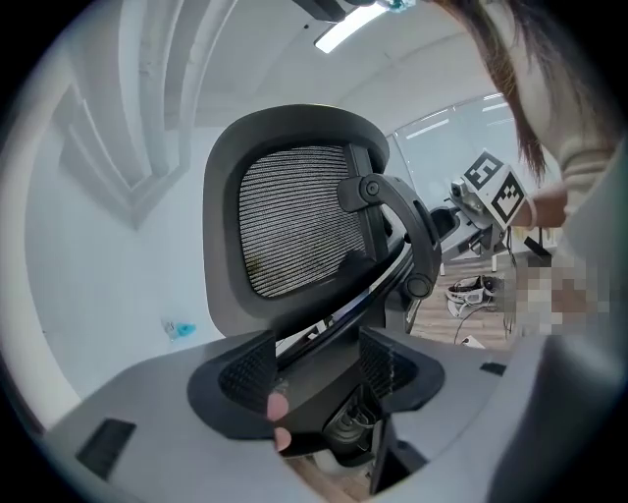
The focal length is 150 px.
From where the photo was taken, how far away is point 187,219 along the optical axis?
0.929m

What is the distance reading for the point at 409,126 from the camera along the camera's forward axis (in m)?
1.705

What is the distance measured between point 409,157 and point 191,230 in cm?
296.9

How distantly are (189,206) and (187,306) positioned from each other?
0.764 metres

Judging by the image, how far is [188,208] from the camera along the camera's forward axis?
93.5cm

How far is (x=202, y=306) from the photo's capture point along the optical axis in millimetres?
934

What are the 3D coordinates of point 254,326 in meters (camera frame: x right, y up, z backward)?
(-0.043, -0.053, -0.095)

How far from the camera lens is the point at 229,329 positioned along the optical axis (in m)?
0.095

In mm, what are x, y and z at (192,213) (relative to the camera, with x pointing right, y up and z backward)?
(-964, 304, -954)

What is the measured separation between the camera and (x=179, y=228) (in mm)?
882

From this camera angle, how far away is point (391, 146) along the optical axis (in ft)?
6.559

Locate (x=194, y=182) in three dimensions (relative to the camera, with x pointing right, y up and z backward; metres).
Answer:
(-0.994, 0.579, -0.958)

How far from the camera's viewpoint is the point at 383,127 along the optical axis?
6.108ft

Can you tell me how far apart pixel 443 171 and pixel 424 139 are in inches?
23.31

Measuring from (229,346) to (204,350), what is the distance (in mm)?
11

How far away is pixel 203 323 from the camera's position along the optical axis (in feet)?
2.985

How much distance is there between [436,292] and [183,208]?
2625 millimetres
